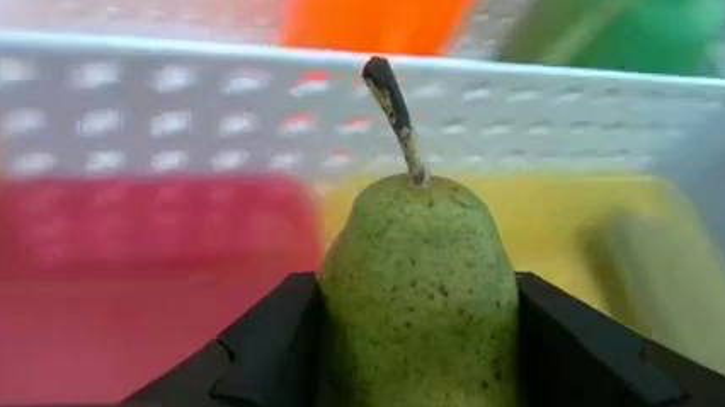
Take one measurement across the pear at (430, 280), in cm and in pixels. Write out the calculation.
Physical size ~ 3.2 cm
Opposite edges: (320, 280), (514, 280)
Size in the image = 514 - 320 = 194 px
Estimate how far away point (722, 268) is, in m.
0.242
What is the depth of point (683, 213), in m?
0.256
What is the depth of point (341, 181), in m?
0.210
